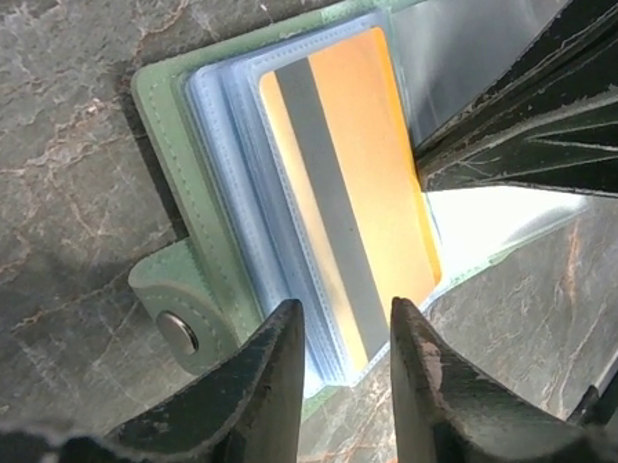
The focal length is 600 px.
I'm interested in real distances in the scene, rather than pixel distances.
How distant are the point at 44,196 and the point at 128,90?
1.18 inches

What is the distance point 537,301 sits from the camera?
0.263 m

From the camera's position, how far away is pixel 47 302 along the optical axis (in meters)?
0.132

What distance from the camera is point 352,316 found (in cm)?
16.6

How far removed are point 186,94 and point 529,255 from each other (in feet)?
0.568

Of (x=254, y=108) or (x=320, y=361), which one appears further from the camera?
(x=320, y=361)

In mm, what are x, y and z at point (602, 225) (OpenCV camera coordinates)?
(151, -3, 296)

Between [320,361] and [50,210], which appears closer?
[50,210]

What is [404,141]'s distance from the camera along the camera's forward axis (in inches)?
7.20

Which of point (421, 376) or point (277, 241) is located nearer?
point (421, 376)

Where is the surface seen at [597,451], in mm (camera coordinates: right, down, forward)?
(16, 12, 32)

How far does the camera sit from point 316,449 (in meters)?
0.185

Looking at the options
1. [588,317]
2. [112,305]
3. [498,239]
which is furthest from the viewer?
[588,317]

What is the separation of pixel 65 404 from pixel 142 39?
8.4cm

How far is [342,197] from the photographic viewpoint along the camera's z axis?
0.531ft

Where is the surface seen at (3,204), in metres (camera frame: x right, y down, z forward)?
(-0.061, -0.005, 0.125)

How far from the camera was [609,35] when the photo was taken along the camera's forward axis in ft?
0.481

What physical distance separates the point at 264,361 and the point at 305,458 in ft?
0.312

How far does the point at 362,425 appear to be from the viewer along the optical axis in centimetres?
19.8

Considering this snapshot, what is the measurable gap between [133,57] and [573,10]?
11.2cm

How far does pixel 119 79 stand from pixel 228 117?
0.99 inches

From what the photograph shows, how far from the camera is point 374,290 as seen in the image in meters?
0.172

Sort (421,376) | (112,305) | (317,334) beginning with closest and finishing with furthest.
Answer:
(421,376), (112,305), (317,334)
